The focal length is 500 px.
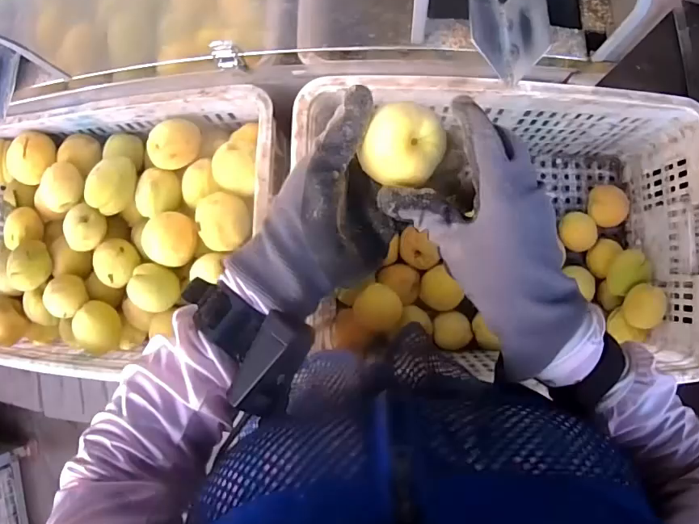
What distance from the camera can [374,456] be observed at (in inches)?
9.76

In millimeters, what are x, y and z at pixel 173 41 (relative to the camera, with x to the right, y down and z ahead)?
(-249, -305, 613)

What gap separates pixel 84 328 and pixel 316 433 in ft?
1.515

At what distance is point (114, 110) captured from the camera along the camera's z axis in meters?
0.581

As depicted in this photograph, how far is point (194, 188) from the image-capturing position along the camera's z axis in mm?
632

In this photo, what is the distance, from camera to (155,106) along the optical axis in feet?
1.910

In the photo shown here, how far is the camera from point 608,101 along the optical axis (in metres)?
0.516

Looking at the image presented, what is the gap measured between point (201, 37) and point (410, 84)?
30.0 cm

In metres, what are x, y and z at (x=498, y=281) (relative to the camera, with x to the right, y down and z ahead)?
(0.093, 0.013, 0.303)

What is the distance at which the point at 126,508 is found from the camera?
0.264 metres

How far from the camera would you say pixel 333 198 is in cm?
33.4

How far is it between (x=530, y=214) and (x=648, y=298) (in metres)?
0.449

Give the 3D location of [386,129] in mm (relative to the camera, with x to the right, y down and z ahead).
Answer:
(25, -92, 336)

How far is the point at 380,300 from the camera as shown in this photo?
68.1 cm

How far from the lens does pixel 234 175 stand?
23.21 inches
